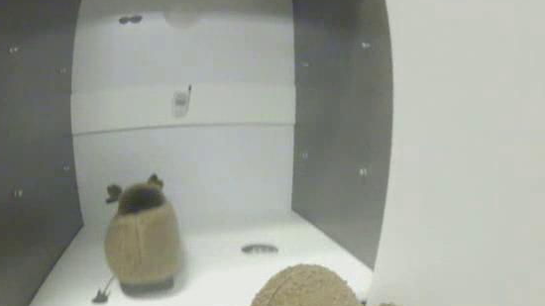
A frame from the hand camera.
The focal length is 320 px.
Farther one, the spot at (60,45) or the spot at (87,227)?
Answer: spot at (87,227)
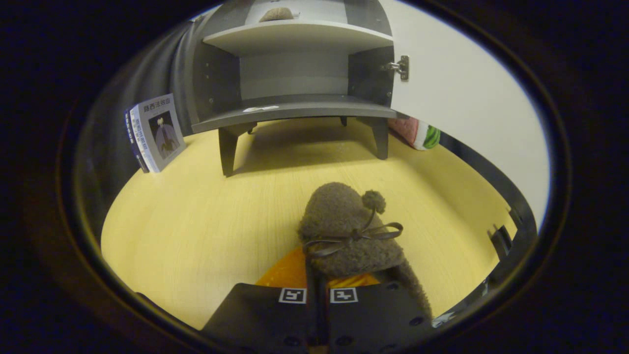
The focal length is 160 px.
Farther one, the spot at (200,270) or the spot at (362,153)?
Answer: spot at (362,153)
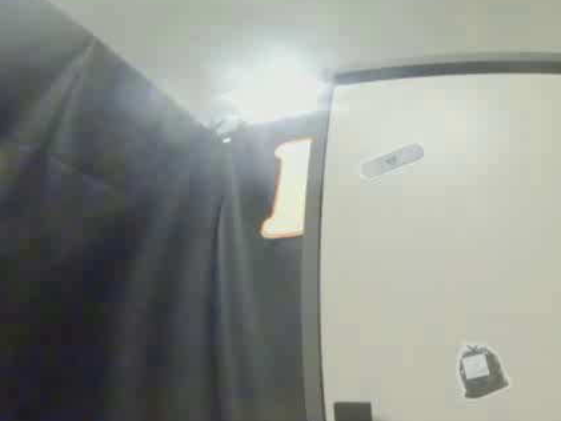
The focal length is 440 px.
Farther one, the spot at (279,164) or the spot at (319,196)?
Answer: spot at (279,164)
